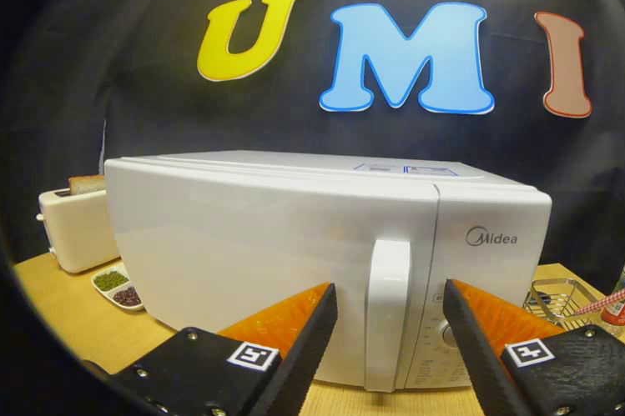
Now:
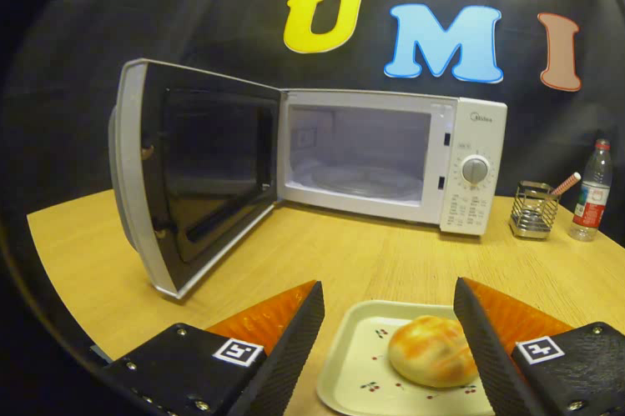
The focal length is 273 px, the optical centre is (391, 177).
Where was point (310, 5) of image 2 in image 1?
[233, 15]
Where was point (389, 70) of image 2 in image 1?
[326, 101]
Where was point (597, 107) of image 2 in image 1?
[611, 137]
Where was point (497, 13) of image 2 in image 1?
[481, 12]
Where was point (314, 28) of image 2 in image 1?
[232, 46]
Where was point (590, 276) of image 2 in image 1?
hidden
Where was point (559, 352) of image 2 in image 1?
on the gripper
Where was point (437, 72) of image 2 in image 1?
[396, 100]
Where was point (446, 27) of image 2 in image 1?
[408, 32]
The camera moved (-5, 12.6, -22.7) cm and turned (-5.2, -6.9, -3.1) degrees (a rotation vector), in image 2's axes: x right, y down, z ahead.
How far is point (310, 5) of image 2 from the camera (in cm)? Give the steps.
In image 1: (233, 15)
Lens distortion: too large to triangulate
Estimated depth ≈ 72.3 cm
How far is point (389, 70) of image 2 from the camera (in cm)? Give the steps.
In image 1: (326, 101)
Lens distortion: too large to triangulate
Estimated depth ≈ 71.9 cm
